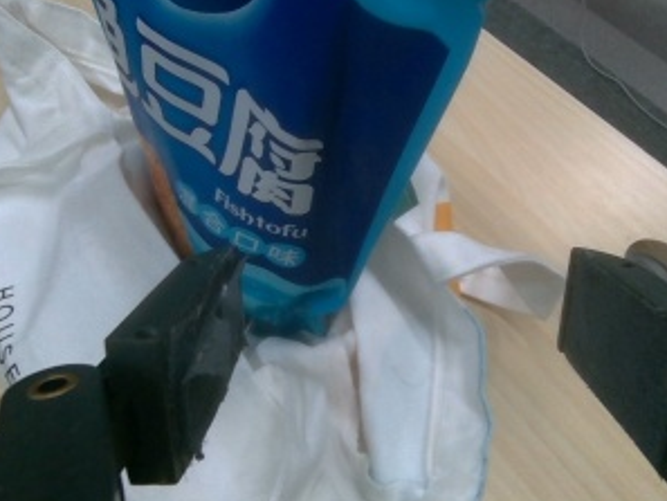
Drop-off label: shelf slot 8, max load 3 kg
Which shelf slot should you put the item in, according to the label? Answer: Shelf slot 8
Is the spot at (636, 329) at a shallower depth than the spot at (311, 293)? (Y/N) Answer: Y
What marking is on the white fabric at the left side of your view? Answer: Black printed letters reading "HOUSE"
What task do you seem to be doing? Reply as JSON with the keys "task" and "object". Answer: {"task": "picking up or placing a packet", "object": "blue snack packet"}
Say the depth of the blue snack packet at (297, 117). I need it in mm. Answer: 132mm.
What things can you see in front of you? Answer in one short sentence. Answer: I can see a blue fish tofu packet, a white cloth with some lettering, a light wooden table and the dark jaws of my gripper.
